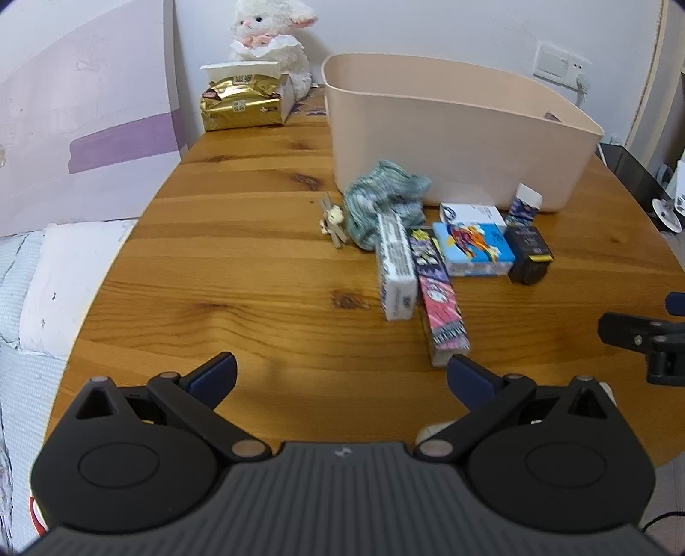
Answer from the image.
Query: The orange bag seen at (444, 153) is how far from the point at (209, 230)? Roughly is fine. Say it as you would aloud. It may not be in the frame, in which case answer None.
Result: None
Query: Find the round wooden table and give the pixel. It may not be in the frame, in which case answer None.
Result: (239, 265)
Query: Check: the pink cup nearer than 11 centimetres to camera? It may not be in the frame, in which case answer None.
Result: None
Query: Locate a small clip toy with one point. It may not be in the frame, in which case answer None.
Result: (333, 222)
